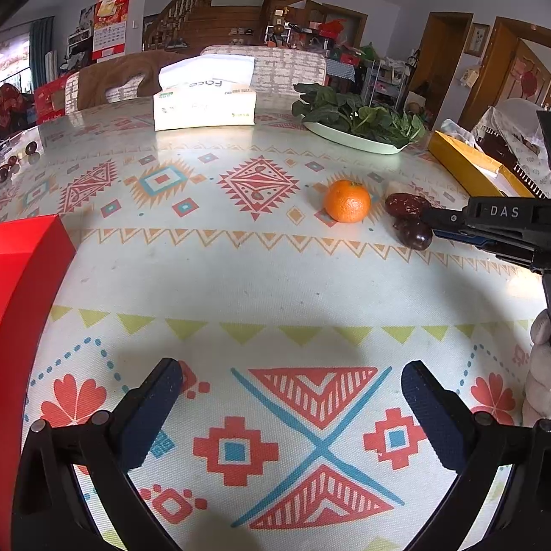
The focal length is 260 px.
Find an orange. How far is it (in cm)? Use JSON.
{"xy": [346, 199], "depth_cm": 18.1}
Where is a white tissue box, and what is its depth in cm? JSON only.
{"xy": [207, 102], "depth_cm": 26.2}
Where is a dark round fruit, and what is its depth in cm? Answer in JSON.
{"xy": [415, 234], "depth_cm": 18.2}
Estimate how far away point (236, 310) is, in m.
0.140
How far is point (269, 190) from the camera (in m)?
0.214
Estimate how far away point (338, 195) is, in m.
0.183
